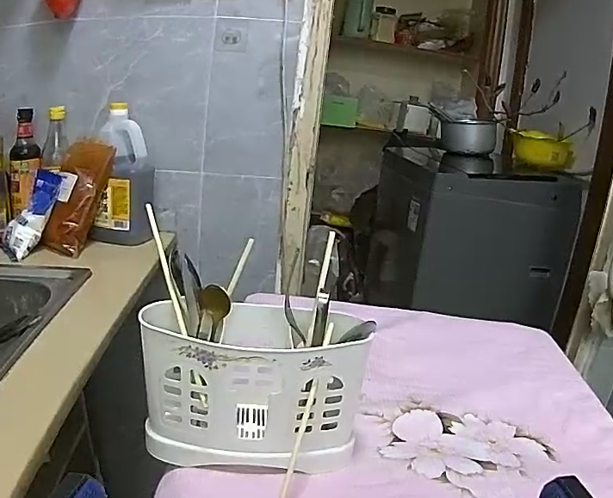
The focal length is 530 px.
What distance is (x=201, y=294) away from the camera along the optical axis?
1.375 feet

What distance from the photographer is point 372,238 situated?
1919 millimetres

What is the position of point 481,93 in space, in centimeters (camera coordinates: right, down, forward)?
(73.1, -68.1, 210.9)

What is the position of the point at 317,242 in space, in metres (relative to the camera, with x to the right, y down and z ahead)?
(0.040, -0.023, 1.999)

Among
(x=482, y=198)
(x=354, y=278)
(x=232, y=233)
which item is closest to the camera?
(x=232, y=233)

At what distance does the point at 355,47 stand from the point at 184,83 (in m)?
1.448

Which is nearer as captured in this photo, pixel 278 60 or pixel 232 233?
pixel 278 60

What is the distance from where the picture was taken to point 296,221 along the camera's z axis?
1.023 m

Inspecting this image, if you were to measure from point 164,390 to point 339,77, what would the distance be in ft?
6.537

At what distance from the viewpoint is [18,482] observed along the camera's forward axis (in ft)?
1.159

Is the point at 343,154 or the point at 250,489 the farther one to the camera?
the point at 343,154

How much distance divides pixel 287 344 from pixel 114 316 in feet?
1.014

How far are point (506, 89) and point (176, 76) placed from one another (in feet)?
5.292

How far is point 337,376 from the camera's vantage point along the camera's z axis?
1.318 feet

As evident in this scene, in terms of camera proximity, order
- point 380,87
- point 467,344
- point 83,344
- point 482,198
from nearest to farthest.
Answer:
point 83,344, point 467,344, point 482,198, point 380,87

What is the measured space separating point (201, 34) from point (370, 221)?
1.150 metres

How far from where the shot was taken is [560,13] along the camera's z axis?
1619mm

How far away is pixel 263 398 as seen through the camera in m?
0.394

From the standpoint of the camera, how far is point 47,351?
1.804ft

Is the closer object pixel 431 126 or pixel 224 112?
pixel 224 112

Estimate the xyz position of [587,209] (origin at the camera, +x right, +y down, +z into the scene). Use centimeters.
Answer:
(67.0, -11.5, 114.9)

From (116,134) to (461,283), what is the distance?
3.311ft

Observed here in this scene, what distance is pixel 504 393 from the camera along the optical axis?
1.893 ft
